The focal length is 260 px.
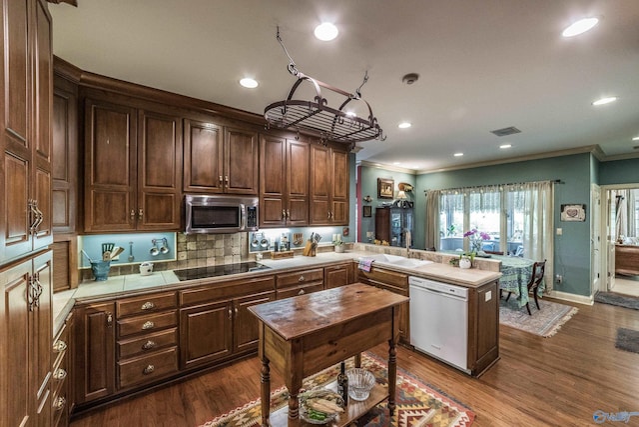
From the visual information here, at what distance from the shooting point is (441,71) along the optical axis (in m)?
2.22

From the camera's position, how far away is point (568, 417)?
6.86 ft

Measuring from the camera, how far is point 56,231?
84.5 inches

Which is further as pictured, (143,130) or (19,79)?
(143,130)

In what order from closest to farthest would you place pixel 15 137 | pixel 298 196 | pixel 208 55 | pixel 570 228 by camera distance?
pixel 15 137
pixel 208 55
pixel 298 196
pixel 570 228

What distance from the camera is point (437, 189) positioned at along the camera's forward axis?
277 inches

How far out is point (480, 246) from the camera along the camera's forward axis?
492 centimetres

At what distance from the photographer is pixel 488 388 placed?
8.05ft

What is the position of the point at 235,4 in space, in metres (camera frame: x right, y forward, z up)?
(-0.49, 1.52, 1.20)

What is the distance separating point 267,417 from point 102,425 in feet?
4.34

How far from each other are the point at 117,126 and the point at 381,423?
3.42 metres

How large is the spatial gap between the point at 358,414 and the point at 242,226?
85.3 inches

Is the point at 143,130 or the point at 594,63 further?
the point at 143,130

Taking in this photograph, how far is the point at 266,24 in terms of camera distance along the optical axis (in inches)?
66.5

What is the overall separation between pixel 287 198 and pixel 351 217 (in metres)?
1.51

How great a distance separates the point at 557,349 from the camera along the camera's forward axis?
3.12 m

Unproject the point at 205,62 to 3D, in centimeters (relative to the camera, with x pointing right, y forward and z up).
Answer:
(-92, 212, 121)

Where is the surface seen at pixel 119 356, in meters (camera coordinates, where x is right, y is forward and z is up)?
(-1.68, 2.23, -1.20)

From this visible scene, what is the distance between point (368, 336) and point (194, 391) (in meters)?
1.73

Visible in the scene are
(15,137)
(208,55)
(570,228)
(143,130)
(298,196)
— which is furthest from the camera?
(570,228)

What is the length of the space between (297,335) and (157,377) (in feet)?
5.91

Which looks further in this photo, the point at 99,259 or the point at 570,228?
the point at 570,228

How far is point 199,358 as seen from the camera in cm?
259
